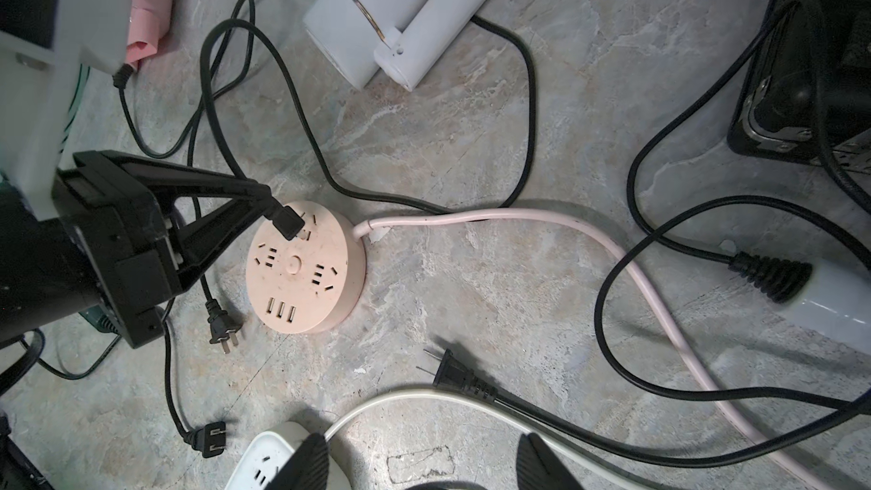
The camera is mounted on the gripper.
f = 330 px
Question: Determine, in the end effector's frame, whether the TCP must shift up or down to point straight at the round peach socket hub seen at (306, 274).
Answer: Down.

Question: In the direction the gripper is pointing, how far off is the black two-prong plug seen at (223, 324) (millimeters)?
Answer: 198 mm.

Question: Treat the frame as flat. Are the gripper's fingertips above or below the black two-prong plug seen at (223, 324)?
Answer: Below.

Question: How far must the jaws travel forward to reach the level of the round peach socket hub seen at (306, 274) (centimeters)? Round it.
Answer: 18 cm.

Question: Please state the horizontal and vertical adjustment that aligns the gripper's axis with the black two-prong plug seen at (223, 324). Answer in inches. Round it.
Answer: 8 in left, 4 in down.

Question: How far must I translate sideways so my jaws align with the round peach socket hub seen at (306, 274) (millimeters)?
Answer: 94 mm left.

